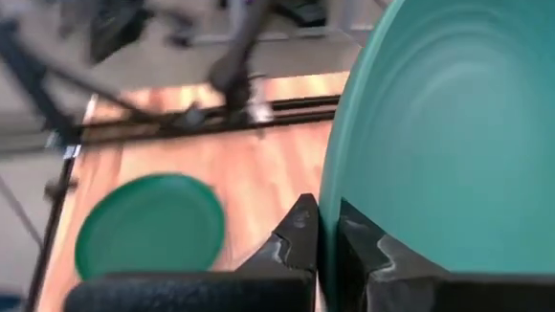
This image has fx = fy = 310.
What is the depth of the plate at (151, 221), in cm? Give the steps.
True size ≈ 24.5 cm
Opposite edges: (80, 230), (224, 218)
Apparent size = √((224 - 80)² + (230 - 218)²) = 144 px
Distance from the camera = focal length · true size / apparent size = 310 · 24.5 / 144 = 52.7 cm
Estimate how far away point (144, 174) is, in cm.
65.2
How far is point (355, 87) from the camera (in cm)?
9.0
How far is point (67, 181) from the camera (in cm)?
62.3
